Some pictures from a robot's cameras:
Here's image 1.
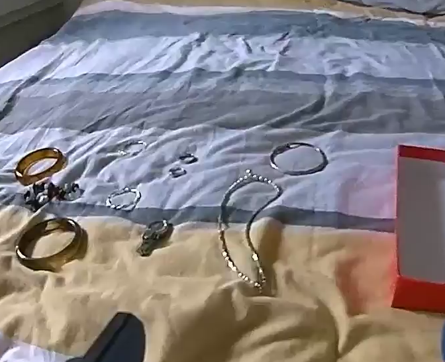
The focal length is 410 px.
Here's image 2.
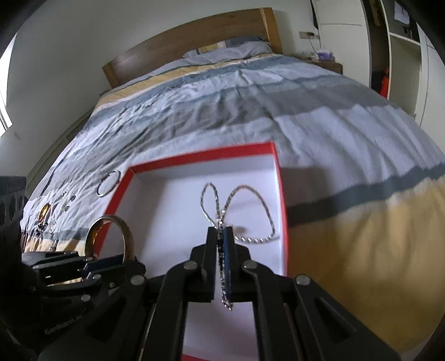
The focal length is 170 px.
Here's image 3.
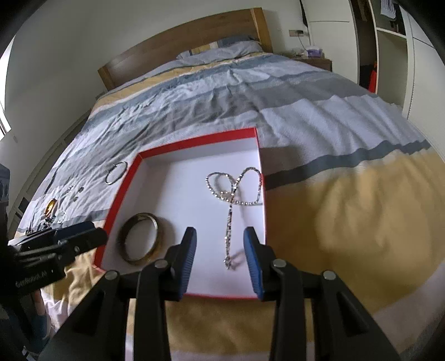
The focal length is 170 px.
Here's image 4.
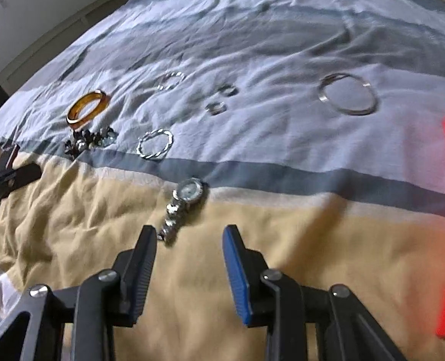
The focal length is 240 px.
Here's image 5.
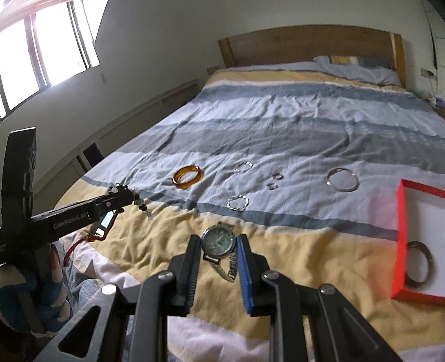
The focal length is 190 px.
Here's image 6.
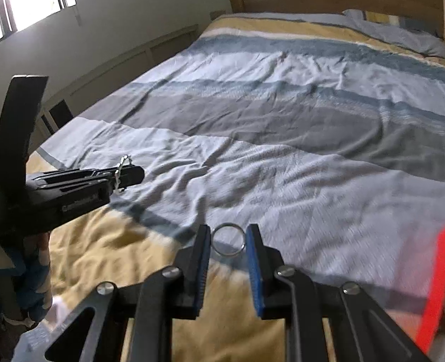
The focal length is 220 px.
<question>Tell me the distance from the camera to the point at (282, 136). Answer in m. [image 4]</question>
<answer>0.196</answer>
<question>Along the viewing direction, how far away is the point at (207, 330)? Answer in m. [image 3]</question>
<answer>0.113</answer>
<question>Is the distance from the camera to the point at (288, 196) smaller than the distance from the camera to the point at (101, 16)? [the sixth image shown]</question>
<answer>yep</answer>
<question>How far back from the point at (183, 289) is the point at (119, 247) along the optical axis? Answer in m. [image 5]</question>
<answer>0.255</answer>
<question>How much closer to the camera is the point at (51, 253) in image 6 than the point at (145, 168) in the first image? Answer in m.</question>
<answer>0.229</answer>
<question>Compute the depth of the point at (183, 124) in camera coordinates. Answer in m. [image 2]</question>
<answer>0.352</answer>
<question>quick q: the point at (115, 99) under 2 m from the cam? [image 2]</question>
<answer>yep</answer>
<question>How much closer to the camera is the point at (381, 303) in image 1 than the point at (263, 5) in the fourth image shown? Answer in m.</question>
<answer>0.113</answer>
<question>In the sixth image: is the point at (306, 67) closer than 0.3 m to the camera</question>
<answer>nope</answer>
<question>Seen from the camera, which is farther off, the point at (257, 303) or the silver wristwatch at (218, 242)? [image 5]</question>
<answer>silver wristwatch at (218, 242)</answer>
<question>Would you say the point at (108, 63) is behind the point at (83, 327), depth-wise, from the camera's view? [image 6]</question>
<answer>yep</answer>
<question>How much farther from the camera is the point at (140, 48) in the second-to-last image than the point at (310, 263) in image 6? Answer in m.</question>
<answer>1.100</answer>
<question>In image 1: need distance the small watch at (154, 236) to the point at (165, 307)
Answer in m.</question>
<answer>0.105</answer>
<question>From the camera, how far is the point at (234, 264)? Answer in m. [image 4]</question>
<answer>0.091</answer>
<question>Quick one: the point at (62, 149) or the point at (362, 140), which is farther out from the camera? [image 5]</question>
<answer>point at (62, 149)</answer>
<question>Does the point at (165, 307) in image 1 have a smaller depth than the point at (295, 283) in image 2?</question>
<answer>nope</answer>
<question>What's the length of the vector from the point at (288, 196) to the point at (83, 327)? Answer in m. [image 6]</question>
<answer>0.254</answer>
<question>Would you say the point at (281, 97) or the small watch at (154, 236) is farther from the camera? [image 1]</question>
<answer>point at (281, 97)</answer>
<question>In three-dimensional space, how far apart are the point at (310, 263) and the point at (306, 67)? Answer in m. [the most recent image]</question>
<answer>0.599</answer>
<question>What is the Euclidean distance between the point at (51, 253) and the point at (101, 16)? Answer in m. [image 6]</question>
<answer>1.487</answer>
